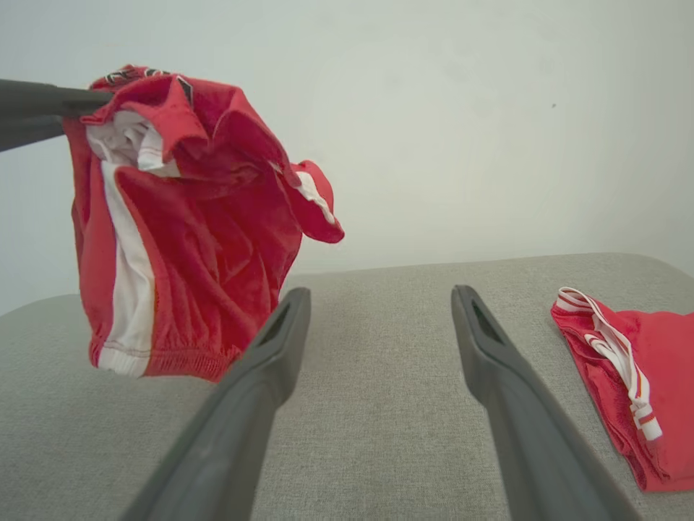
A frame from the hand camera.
Input: Say whether the point at (433, 71) sits closer to the lens than the point at (4, 70) does.
[a] No
[b] Yes
Output: [b]
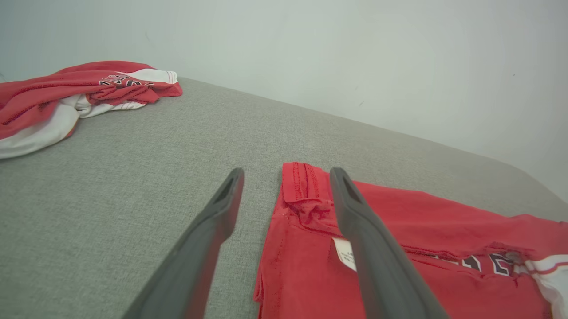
Input: Say whether the point at (329, 78) sits closer to the lens than the red cloth @ (399, 221) does.
[a] No
[b] Yes
Output: [a]
